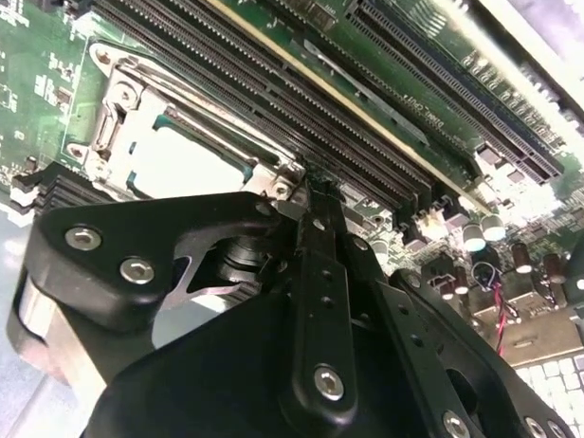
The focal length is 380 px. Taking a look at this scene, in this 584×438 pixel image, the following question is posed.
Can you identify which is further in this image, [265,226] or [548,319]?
[548,319]

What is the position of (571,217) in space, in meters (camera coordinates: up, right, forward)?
(0.001, 0.111, 0.149)

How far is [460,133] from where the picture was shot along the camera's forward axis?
13.2 cm

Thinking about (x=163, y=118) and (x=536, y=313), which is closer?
(x=163, y=118)

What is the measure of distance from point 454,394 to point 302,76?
3.90 inches

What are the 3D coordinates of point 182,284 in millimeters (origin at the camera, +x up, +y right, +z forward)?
(-16, -27, 94)

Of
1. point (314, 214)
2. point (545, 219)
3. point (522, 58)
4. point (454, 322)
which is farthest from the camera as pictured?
point (545, 219)

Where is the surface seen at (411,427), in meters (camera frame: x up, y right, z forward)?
(-0.036, 0.021, 0.065)

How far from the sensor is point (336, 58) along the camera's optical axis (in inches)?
4.66

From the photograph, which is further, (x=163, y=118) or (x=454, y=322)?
(x=163, y=118)

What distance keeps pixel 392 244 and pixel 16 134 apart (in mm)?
180

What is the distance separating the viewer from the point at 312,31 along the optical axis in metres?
0.113

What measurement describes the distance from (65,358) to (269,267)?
0.058m

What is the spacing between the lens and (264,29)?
8.9 cm

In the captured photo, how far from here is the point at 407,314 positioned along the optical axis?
3.54 inches

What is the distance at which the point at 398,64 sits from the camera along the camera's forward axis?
0.386 feet

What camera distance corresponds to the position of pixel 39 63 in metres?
0.140

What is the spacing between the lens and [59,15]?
12.5 cm

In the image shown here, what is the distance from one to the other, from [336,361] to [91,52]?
131 millimetres

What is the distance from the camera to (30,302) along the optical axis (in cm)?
7.2

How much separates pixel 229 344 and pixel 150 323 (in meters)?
0.016

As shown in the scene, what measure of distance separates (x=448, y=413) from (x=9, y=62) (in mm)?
182

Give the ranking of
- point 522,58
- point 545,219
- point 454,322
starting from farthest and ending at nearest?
1. point 545,219
2. point 454,322
3. point 522,58
